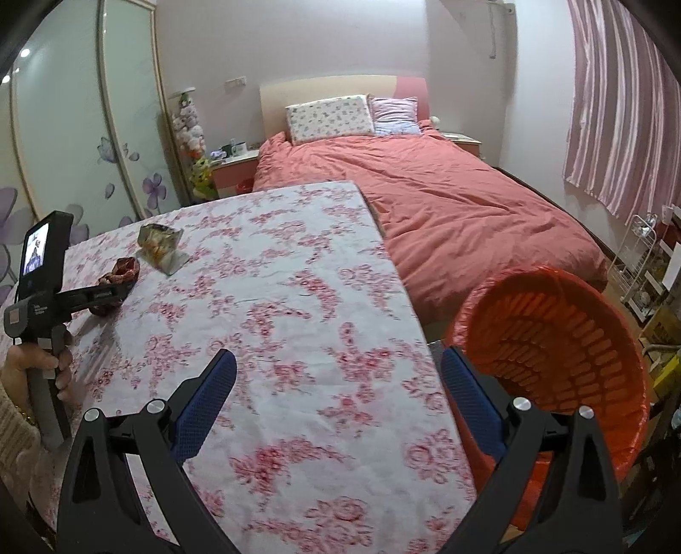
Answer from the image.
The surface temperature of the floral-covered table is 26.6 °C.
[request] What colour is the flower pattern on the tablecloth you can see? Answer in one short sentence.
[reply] The flower pattern is pinkish red.
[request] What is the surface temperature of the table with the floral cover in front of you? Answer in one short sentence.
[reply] The table's surface temperature is 26.6 °C.
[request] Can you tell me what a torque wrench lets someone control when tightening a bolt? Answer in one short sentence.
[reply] It lets them control how much twisting force is applied to the bolt.
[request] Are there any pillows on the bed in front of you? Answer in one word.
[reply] Yes
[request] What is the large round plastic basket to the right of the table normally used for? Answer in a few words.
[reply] Holding laundry or trash
[request] Which of the two, the spot at column 298, row 298 or the surface at column 120, row 244, is further from the camera?
[reply] Probably the surface at column 120, row 244.
